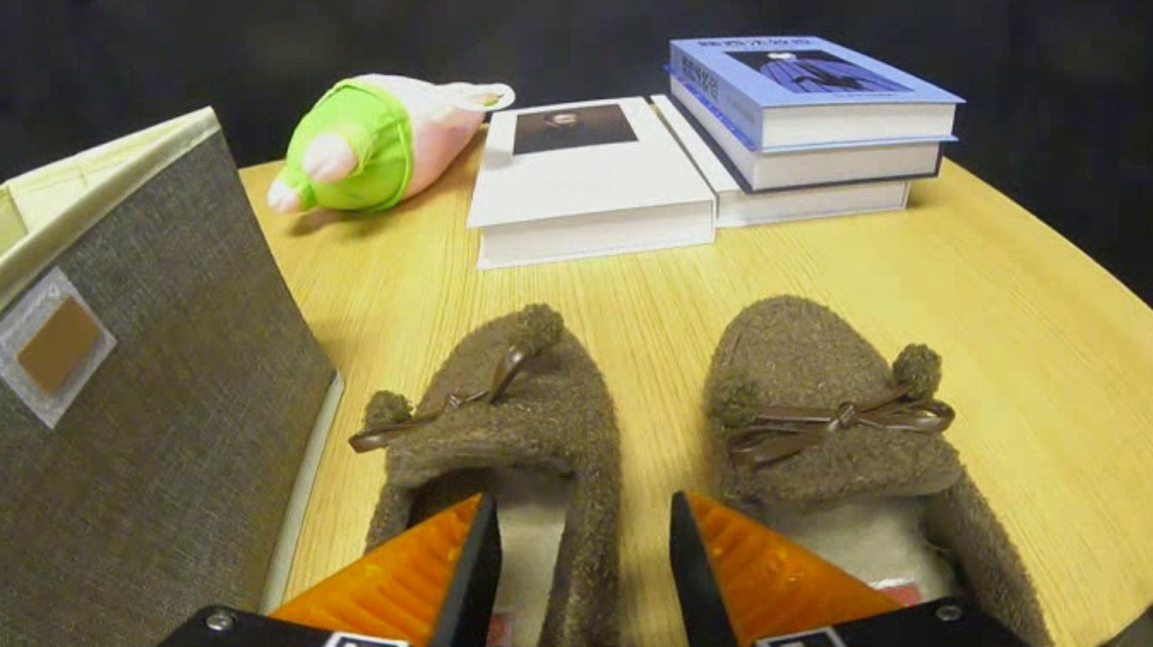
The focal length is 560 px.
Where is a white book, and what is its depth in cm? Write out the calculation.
Location: (590, 190)
Opposite edges: (473, 192), (694, 166)
Apparent size = √((694 - 473)² + (192 - 166)²) = 223 px
True size ≈ 16.3 cm
Distance = focal length × true size / apparent size = 560 × 16.3 / 223 = 40.9 cm
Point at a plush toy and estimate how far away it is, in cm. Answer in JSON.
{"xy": [384, 134], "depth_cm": 38.8}
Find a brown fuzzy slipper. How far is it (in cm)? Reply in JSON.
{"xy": [833, 451], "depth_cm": 13.2}
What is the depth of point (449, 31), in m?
0.641
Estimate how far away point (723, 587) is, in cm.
9.0
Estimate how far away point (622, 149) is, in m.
0.442
